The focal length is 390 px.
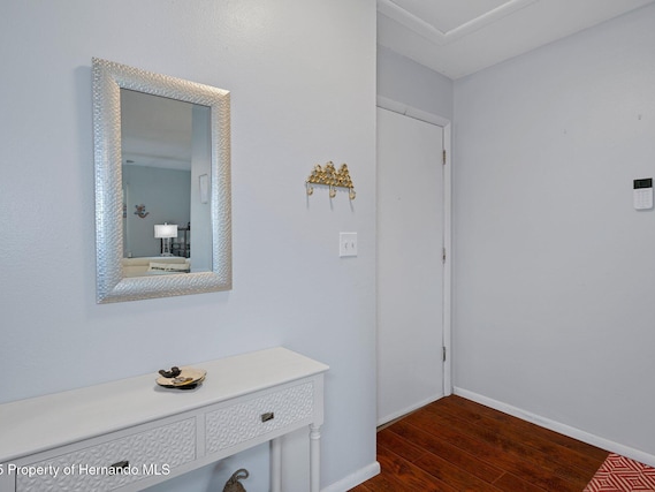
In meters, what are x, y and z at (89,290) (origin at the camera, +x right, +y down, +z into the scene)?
(-0.73, 0.14, 1.19)

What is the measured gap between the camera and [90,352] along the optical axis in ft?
3.94

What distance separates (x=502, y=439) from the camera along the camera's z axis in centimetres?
235

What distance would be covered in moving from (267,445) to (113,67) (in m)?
1.48

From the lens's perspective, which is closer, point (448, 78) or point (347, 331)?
point (347, 331)

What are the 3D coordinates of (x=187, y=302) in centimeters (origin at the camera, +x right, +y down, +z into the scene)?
(-50, 20, 139)

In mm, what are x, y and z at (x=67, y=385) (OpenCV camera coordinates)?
(-778, 416, 1165)

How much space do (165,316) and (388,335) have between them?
1606 millimetres

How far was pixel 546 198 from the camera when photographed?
97.5 inches

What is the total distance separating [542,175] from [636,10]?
37.5 inches

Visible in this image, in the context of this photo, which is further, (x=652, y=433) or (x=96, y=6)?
(x=652, y=433)

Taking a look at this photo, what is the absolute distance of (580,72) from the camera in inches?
91.0

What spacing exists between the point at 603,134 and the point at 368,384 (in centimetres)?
194

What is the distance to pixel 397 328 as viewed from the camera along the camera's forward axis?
2636mm

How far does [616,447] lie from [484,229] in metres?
1.49

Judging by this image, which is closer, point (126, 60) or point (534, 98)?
point (126, 60)

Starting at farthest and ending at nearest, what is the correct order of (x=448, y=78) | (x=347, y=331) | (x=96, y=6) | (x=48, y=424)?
(x=448, y=78) > (x=347, y=331) > (x=96, y=6) > (x=48, y=424)

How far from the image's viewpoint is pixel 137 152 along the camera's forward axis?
1.27 m

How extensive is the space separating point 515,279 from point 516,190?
603 millimetres

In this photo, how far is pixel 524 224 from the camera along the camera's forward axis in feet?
8.50

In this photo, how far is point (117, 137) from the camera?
3.98 ft

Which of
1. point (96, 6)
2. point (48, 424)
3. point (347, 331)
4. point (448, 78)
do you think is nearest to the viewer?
point (48, 424)

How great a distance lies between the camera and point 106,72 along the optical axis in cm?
119
